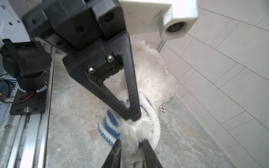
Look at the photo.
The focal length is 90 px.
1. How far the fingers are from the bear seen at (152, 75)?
10.1 cm
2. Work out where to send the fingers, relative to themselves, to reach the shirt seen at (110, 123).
Left 2.1 cm, then up 0.6 cm, then forward 2.0 cm
